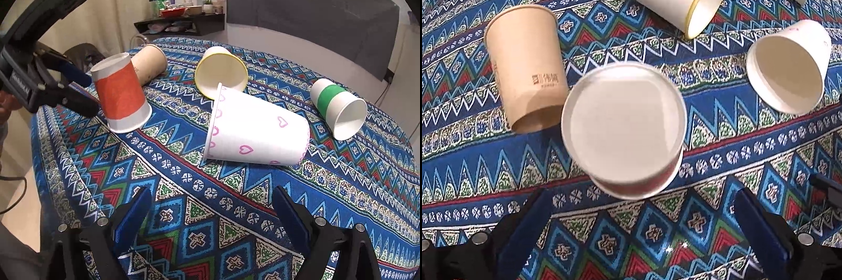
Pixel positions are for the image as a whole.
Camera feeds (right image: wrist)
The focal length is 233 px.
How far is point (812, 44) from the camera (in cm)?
14.1
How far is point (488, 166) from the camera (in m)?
0.175
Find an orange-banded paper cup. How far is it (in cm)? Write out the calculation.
Pixel: (623, 129)
Edges: (584, 171), (672, 83)
Size in the image = sqrt((672 - 584)**2 + (171 - 83)**2) = 124 px
True size ~ 5.2 cm
Depth = focal length * true size / size in the image = 233 * 5.2 / 124 = 9.8 cm
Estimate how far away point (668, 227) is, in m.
0.166
